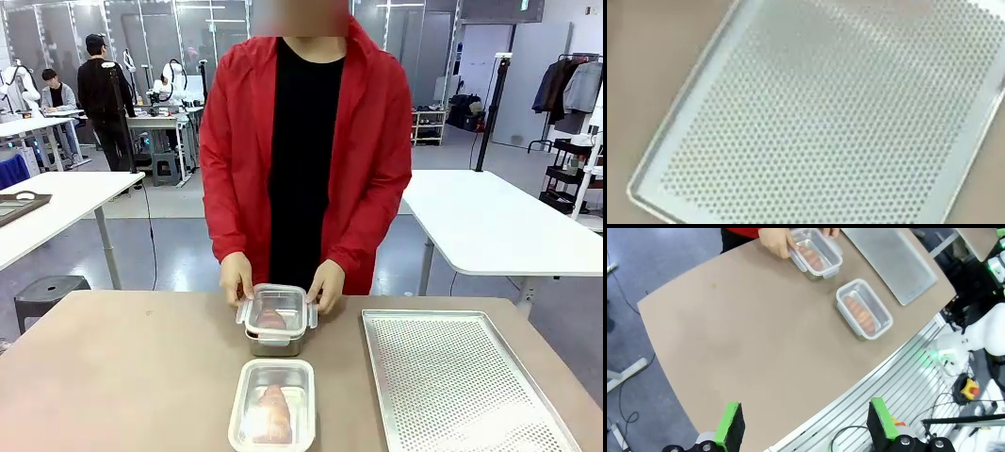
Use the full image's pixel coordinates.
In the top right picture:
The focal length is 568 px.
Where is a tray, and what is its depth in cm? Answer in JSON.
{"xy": [837, 100], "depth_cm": 59.7}
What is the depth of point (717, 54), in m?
0.600
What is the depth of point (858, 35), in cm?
60.7
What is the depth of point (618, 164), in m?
0.583
